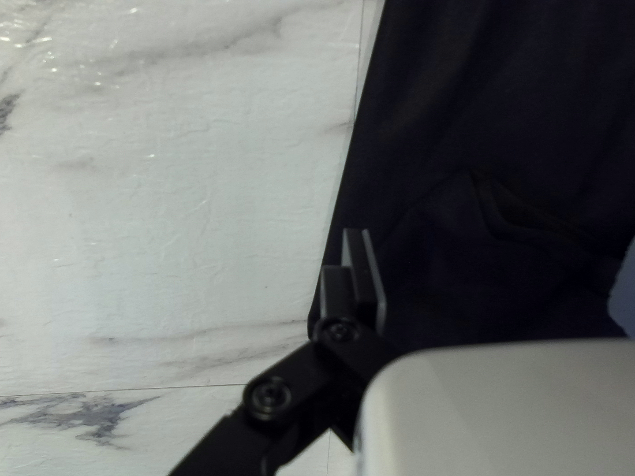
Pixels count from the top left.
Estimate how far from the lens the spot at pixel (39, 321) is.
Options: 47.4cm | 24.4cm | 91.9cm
24.4cm
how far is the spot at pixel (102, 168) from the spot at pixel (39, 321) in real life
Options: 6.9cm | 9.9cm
9.9cm
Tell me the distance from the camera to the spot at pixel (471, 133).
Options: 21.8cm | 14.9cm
21.8cm
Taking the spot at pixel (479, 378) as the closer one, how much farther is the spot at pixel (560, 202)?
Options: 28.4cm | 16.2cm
16.2cm
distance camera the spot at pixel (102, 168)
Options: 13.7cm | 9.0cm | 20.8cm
20.8cm
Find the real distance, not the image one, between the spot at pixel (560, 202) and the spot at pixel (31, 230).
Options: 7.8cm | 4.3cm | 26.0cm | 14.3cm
26.0cm
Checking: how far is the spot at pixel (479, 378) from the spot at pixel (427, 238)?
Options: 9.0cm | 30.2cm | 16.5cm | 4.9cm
16.5cm
